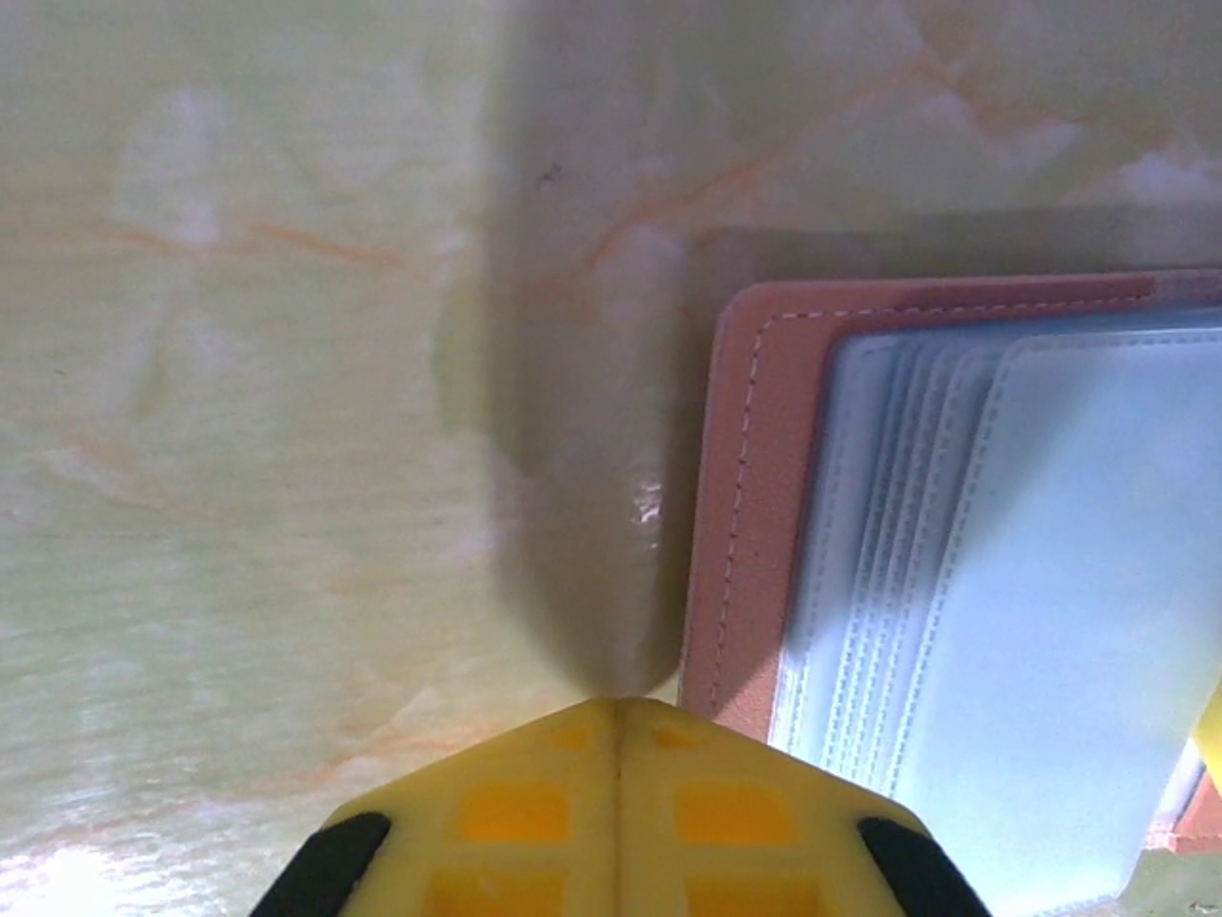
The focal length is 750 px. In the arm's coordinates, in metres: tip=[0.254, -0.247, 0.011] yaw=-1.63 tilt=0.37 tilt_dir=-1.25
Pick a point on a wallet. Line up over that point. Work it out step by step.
Wallet: at (957, 591)
Spot straight below the gripper: (619, 692)
Gap right in the image ≈ 0.037 m
Gap up in the image ≈ 0.016 m
Image right, in the arm's axes = (cos(yaw), sin(yaw)) = (cos(-1.63), sin(-1.63)) = (-0.059, -0.998)
Image up, in the arm's axes = (-sin(yaw), cos(yaw)) = (0.998, -0.059)
Move = gap right · image right + gap up · image up = 0.037 · (-0.059, -0.998) + 0.016 · (0.998, -0.059) = (0.014, -0.038) m
New position = tip + move = (0.254, -0.247) + (0.014, -0.038) = (0.268, -0.285) m
Distance to move = √(0.014² + (-0.038)²) = 0.040 m
Lined up before moving (within 0.02 m)? 0.040 ≥ 0.02, so no
